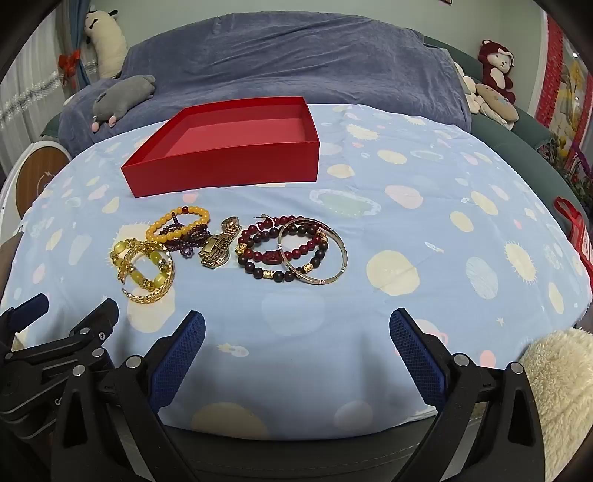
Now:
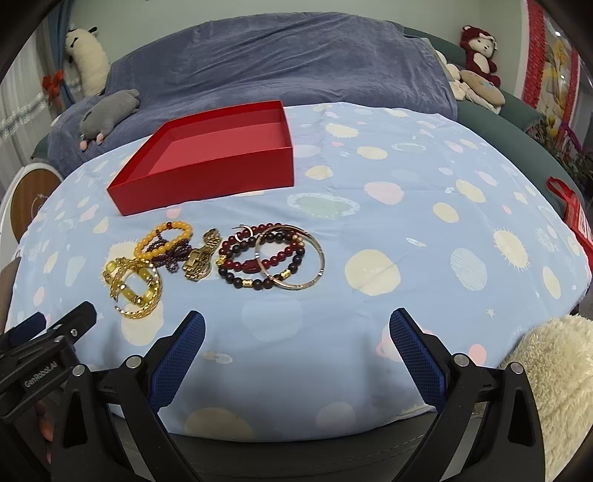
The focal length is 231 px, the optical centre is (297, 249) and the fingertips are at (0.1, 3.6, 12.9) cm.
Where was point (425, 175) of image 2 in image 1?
[442, 183]
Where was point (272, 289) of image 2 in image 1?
[294, 282]
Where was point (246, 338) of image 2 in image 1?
[263, 331]
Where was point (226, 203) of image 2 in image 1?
[246, 192]
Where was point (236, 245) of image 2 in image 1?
[257, 234]
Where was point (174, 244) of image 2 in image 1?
[190, 229]
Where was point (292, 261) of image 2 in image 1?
[315, 255]
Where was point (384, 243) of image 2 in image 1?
[404, 245]
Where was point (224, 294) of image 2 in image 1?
[242, 284]
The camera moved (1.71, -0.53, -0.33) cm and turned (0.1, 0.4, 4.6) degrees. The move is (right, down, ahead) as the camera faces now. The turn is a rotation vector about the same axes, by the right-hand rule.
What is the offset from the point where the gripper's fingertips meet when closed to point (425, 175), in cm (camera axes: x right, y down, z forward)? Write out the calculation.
Same point in image 1: (442, 183)
Lens distortion: too large to triangulate
Depth ~ 27.5 cm
Right of the camera ~ 17.9 cm
Down from the camera ~ -10.5 cm
Offset = (right, down, depth) - fingertips = (17.9, -10.5, 27.5) - (0.1, 3.6, 12.9) = (17.8, -14.1, 14.6) cm
If I closed now, would that point be between the fingertips? no
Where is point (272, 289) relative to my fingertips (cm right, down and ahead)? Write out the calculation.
Same point in image 1: (294, 282)
Lens distortion: small
Corrected for the turn = (294, 282) rotated by (-0.1, -0.4, -4.6) degrees = (295, 283)
Shift in x = 295 - 272 = 23 px
Pixels from centre = 295 - 297 = -2 px
Depth = (focal length * move right - pixels from centre * move ahead) / shift = (231 * 1.71 - (-2) * (-0.33)) / 23 = (395.01 - 0.66) / 23 = 394.35 / 23 = 17.1 cm
Right of the camera = (x - centre x) * depth / focal length = (272 - 297) * 17.1 / 231 = -1.9 cm
Down from the camera = (y - centre y) * depth / focal length = (289 - 249) * 17.1 / 231 = 3.0 cm
Offset = (right, down, depth) - fingertips = (-1.9, 3.0, 17.1) - (0.1, 3.6, 12.9) = (-2.0, -0.6, 4.2) cm
If I closed now, would that point be between the fingertips? no
